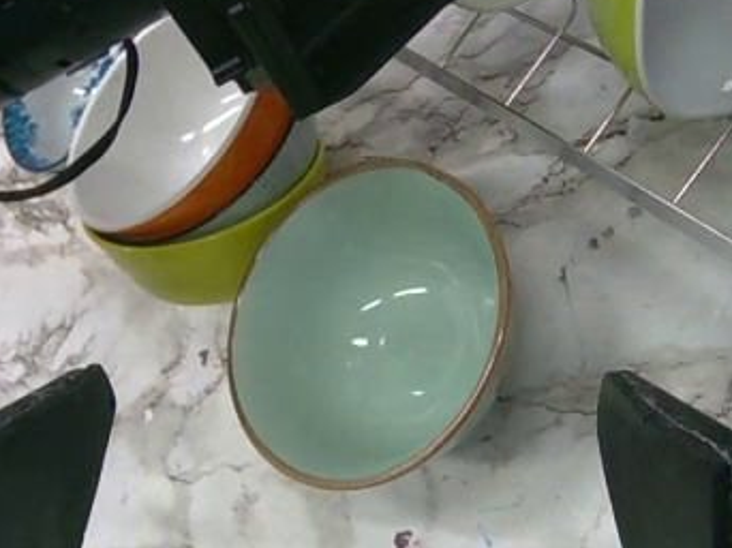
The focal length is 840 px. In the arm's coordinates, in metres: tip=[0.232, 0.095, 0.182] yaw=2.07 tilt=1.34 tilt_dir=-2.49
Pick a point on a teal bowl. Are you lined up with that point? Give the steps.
Teal bowl: pixel (371, 309)
Where the gripper would land if lowered straight down: (659, 511)
Offset right in the picture ≈ -0.102 m
Offset up in the picture ≈ 0.091 m
Picture right, in the arm's axes = (cos(yaw), sin(yaw)) = (cos(2.07), sin(2.07)) = (-0.479, 0.878)
Picture up, in the arm's axes = (-sin(yaw), cos(yaw)) = (-0.878, -0.479)
Move = offset right × picture right + offset up × picture up = -0.102 × (-0.479, 0.878) + 0.091 × (-0.878, -0.479) = (-0.031, -0.133) m
Target = tip + move = (0.232, 0.095) + (-0.031, -0.133) = (0.201, -0.038) m
Length of the move = √((-0.031)² + (-0.133)²) = 0.137 m
Lined up (within 0.02 m)? 0.137 ≥ 0.02, so no
